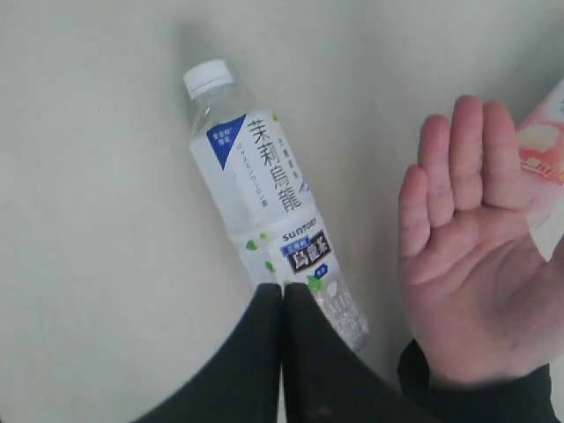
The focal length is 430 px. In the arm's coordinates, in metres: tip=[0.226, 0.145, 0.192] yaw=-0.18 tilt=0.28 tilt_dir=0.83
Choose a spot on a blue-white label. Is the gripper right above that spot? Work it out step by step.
Blue-white label: at (269, 198)
Going straight down, the gripper lands at: (241, 219)
Offset right in the picture ≈ 0.017 m
Offset up in the picture ≈ 0.013 m
Picture right, in the arm's axes = (cos(yaw), sin(yaw)) = (cos(-0.18), sin(-0.18)) = (0.984, -0.179)
Picture up, in the arm's axes = (-sin(yaw), cos(yaw)) = (0.179, 0.984)
Move = offset right × picture right + offset up × picture up = 0.017 × (0.984, -0.179) + 0.013 × (0.179, 0.984) = (0.019, 0.010) m
New position = tip + move = (0.226, 0.145) + (0.019, 0.010) = (0.245, 0.155) m
Length of the move = √(0.019² + 0.010²) = 0.021 m
Lined up (within 0.02 m)? 0.021 ≥ 0.02, so no
